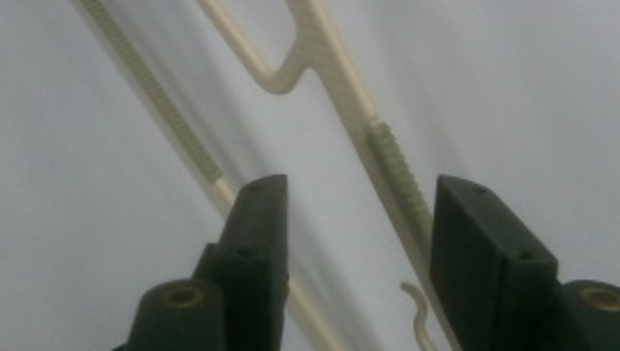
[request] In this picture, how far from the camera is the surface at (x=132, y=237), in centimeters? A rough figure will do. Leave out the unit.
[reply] 19
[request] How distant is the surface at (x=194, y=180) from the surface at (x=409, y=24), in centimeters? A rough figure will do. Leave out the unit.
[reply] 11
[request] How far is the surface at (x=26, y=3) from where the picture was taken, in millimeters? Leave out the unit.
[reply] 203
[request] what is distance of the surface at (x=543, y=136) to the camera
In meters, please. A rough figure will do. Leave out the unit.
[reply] 0.20
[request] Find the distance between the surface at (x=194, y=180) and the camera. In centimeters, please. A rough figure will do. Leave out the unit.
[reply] 19
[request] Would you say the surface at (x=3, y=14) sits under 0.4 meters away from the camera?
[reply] yes
